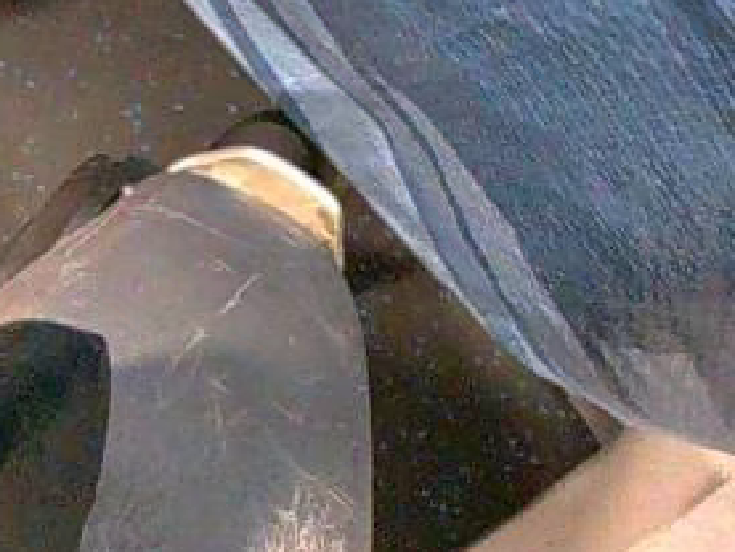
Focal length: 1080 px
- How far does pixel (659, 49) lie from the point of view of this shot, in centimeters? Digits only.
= 13.0
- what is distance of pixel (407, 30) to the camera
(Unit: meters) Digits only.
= 0.183
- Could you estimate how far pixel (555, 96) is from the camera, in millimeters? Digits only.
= 158
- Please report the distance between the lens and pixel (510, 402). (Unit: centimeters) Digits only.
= 63.3
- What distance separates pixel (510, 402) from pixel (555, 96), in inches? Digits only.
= 19.2
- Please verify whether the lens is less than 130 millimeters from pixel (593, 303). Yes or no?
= No.
